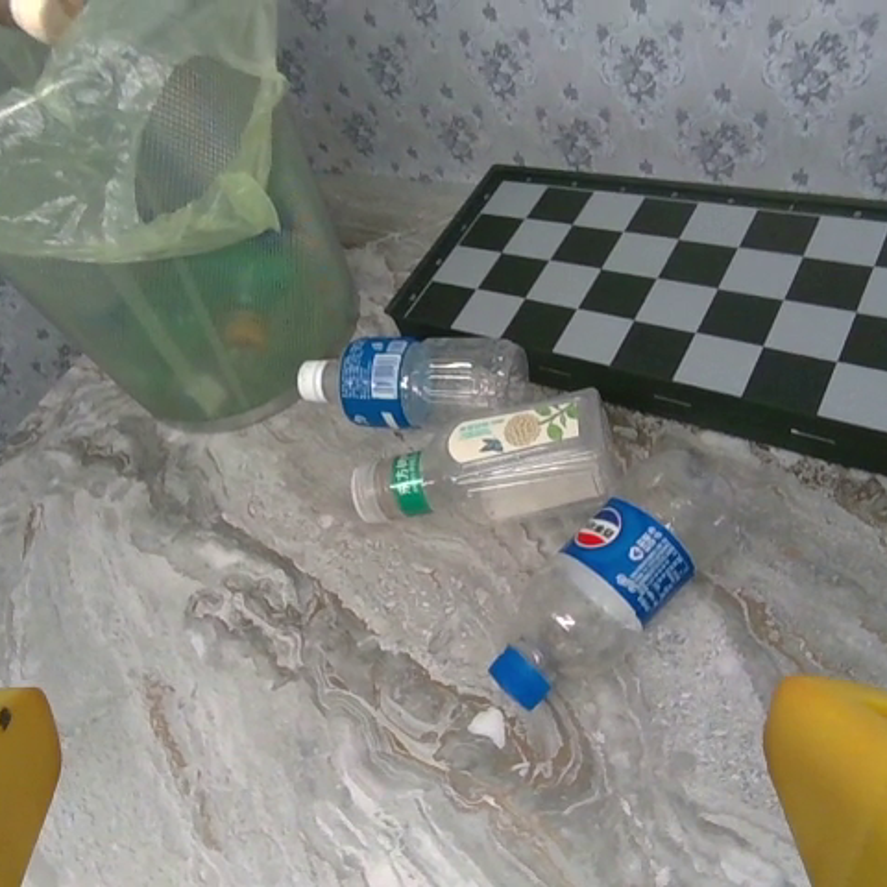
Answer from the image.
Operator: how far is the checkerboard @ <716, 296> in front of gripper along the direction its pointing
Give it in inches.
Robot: 15.1 inches.
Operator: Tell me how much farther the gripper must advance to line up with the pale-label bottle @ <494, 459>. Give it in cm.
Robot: 30.2 centimeters.
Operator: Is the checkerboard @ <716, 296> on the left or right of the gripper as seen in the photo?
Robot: Right.
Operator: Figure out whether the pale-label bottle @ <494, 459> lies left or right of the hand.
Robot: Right.
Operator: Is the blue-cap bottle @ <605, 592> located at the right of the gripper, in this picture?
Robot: Yes.
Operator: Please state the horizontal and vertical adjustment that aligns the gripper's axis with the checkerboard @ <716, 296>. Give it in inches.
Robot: Right by 7.9 inches; down by 1.5 inches.
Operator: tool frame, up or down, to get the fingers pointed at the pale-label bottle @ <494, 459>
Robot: Down.
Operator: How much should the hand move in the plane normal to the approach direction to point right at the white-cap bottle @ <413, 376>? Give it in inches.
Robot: Right by 0.3 inches; down by 3.5 inches.
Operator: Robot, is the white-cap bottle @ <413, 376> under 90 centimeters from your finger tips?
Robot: Yes.
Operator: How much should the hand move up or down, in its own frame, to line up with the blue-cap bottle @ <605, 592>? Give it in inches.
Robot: Down by 5.7 inches.
